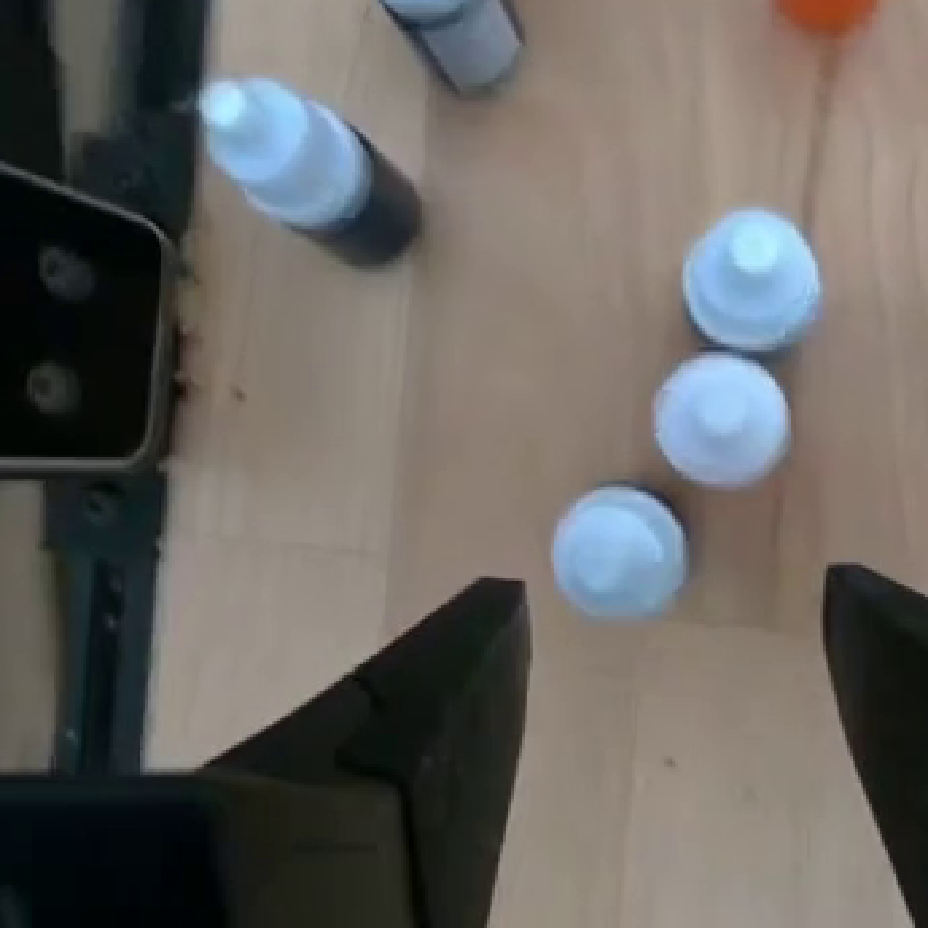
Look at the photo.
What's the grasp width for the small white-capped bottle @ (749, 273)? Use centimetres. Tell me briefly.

Just about 1.7 centimetres.

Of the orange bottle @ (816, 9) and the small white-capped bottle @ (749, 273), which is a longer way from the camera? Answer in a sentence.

The orange bottle sits farther back.

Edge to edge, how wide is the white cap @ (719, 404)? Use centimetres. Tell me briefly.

About 1.7 centimetres, judging by the image.

